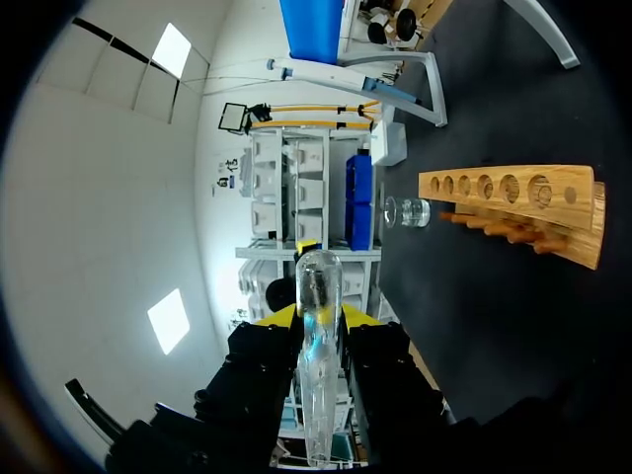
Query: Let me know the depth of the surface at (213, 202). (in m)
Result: 2.37 m.
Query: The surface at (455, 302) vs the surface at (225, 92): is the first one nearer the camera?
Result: Yes.
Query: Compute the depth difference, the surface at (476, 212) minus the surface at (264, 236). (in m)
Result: -2.12 m.
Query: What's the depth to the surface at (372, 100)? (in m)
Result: 2.10 m.
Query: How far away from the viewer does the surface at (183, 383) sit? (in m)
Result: 1.68 m.
